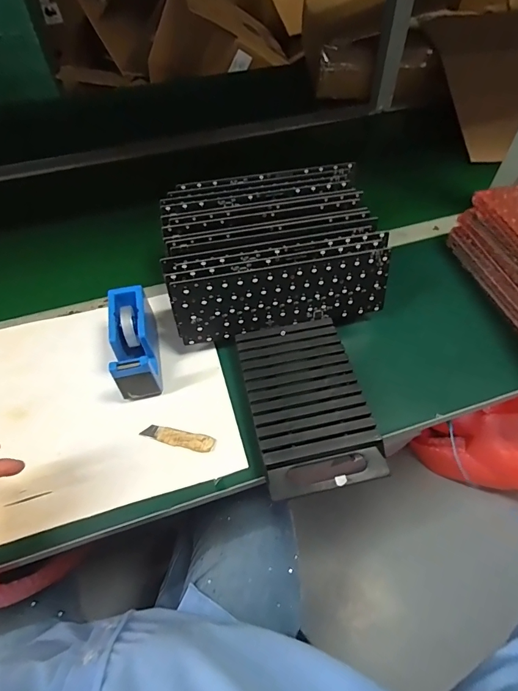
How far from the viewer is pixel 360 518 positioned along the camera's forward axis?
3.524 feet

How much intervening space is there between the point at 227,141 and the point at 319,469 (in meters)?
0.772

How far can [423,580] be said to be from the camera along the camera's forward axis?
103.9 cm

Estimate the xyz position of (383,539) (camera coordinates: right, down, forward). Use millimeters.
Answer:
(341, 532, 1072)

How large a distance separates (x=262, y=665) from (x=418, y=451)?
99.9 cm

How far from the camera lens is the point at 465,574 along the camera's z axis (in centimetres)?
102.7

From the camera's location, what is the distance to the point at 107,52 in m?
1.859

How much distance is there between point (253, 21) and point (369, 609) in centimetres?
213.3

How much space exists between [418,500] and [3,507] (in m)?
1.027

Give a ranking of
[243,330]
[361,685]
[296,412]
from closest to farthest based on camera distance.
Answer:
[361,685], [296,412], [243,330]

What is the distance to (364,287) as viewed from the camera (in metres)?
0.525

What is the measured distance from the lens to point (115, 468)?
449 mm

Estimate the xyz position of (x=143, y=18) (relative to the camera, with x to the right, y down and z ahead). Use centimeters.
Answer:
(-52.7, -149.7, 178.7)

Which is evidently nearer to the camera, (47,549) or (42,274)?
(47,549)

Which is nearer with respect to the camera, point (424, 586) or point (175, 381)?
point (175, 381)

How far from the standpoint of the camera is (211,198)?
1.866 ft

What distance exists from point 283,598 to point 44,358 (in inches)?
19.19

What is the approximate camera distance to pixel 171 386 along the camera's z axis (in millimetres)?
528

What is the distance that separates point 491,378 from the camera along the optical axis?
1.754ft

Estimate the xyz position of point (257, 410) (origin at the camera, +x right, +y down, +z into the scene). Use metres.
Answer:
(-0.002, 0.076, 0.462)

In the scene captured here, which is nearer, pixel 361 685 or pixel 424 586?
pixel 361 685

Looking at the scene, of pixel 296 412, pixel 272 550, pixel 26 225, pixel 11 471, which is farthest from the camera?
pixel 26 225

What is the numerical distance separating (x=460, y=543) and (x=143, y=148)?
50.83 inches
